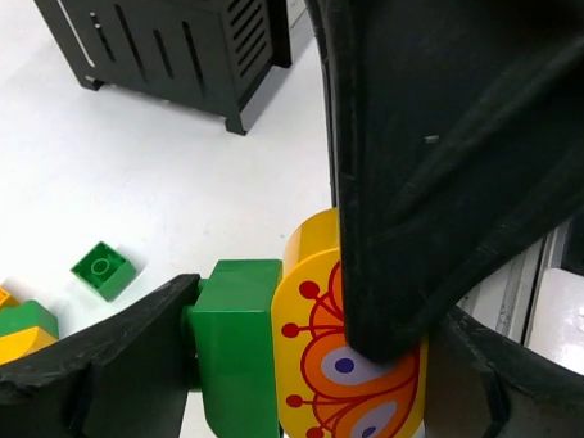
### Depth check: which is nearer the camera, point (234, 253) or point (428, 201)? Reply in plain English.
Of point (234, 253) and point (428, 201), the camera is closer to point (428, 201).

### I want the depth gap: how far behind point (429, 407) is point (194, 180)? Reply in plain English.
Depth-wise, point (194, 180) exceeds point (429, 407) by 33.1 centimeters.

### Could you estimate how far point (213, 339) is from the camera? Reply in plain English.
From the look of it, point (213, 339) is 12.4 centimeters from the camera.

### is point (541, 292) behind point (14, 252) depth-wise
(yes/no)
no

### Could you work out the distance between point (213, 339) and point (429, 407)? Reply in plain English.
distance from point (213, 339) to point (429, 407) is roughly 5.6 centimeters

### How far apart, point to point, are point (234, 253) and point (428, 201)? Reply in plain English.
The distance of point (234, 253) from point (428, 201) is about 33.3 centimeters.

